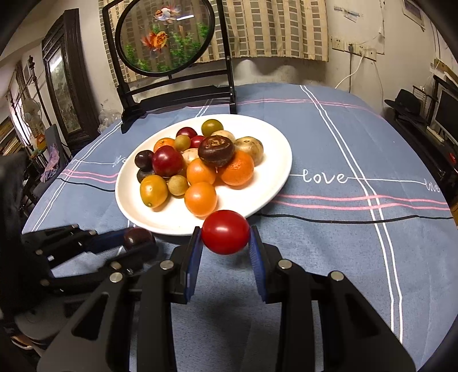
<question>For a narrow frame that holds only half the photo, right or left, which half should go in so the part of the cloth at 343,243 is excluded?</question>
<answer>left</answer>
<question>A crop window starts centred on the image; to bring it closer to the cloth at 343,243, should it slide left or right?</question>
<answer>right</answer>
